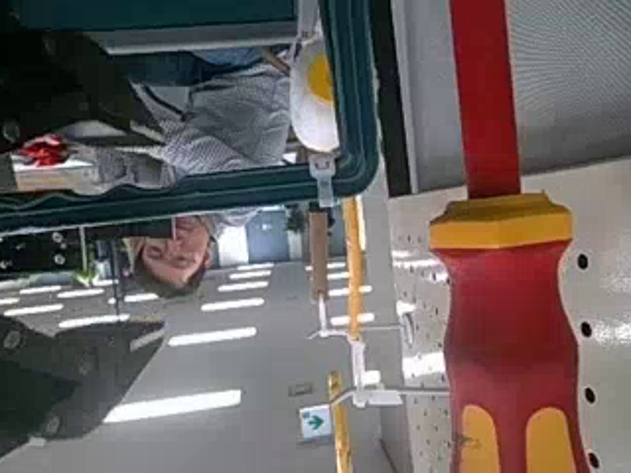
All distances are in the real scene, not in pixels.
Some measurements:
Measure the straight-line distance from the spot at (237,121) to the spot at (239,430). 2.61m.
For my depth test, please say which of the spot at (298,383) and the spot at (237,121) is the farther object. The spot at (298,383).
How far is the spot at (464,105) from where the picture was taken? 0.08m.
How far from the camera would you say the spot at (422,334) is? 0.39m.
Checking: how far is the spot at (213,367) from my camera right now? 3.44m.
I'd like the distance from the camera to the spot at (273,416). 3.16m.
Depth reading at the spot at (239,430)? 3.12m.
